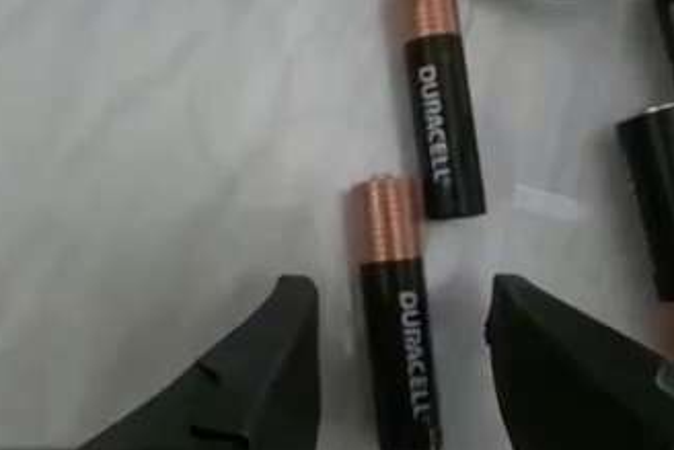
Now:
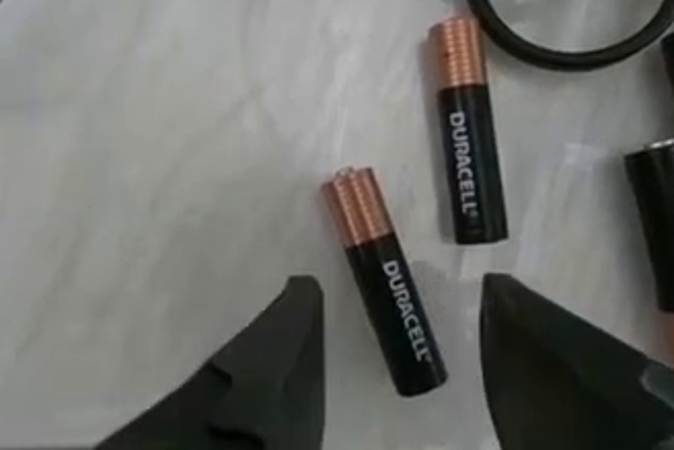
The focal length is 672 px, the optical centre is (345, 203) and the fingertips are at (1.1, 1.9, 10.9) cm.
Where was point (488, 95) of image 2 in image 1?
[461, 46]
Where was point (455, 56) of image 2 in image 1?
[424, 2]
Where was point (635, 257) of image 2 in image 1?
[631, 239]
